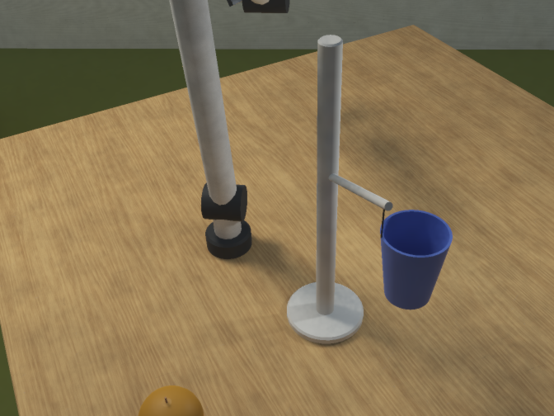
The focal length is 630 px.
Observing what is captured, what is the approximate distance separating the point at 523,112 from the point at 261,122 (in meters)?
0.573

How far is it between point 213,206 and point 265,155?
0.321 m

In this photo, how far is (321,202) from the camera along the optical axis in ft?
2.675

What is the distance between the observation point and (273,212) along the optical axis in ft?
3.812

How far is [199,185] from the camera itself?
4.046ft

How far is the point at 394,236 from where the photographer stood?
746 mm

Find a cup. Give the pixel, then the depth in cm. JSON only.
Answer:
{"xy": [409, 270], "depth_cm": 69.4}

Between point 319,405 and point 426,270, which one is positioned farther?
point 319,405

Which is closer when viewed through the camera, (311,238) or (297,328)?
(297,328)

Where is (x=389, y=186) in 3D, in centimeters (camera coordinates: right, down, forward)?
(21.5, -4.2, 120.9)

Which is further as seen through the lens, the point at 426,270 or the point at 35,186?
the point at 35,186

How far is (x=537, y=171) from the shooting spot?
1228mm

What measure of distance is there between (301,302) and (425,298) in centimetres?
27.5

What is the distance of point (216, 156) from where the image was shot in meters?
0.926

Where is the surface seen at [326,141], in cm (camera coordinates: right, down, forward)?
(5.8, -7.9, 75.1)

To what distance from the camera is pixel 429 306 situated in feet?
3.208

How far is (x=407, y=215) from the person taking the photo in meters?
0.736

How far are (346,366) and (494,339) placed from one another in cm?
22.2
